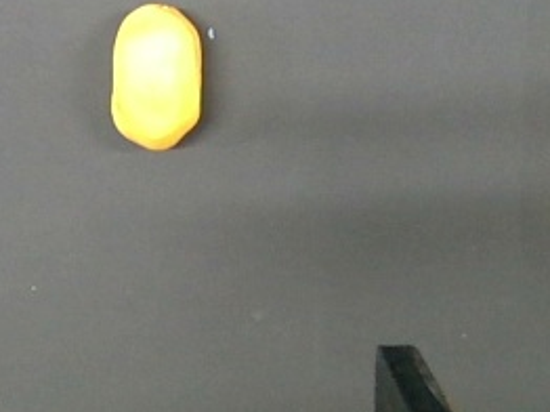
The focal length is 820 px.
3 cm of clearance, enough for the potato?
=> No
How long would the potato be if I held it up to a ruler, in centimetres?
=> 9.2 cm
